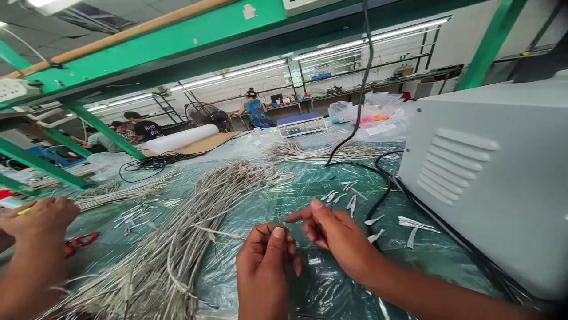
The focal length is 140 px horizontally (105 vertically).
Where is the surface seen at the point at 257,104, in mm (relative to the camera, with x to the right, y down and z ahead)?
(-488, -1273, 2369)

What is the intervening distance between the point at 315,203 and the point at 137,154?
140.9 centimetres

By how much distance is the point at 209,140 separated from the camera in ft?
3.855

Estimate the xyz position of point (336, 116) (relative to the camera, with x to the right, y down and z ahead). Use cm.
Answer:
(30.2, -36.4, 85.1)

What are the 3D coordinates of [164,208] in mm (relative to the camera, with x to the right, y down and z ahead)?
(-407, 209, 467)

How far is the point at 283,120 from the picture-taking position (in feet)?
3.017

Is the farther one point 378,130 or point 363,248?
point 378,130

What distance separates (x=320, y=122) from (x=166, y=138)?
1.182 metres

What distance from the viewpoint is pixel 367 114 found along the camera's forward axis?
2.633ft

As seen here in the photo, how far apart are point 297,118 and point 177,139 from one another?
3.221 feet

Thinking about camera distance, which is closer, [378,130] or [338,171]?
[338,171]

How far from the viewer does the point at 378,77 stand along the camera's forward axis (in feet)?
9.209

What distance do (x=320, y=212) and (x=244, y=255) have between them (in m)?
0.113

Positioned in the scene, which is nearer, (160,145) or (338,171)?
(338,171)

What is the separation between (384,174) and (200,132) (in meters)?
1.356

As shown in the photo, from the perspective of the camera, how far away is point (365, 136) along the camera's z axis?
0.622m

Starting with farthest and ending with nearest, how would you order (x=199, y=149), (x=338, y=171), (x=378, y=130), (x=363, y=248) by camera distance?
(x=199, y=149)
(x=378, y=130)
(x=338, y=171)
(x=363, y=248)

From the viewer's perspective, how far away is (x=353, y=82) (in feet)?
9.062

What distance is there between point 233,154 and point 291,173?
459mm

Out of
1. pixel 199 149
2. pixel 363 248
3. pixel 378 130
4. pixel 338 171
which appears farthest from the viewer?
pixel 199 149

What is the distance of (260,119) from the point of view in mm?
2545

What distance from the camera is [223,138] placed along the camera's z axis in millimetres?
1153

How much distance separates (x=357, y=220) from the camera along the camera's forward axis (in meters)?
0.282
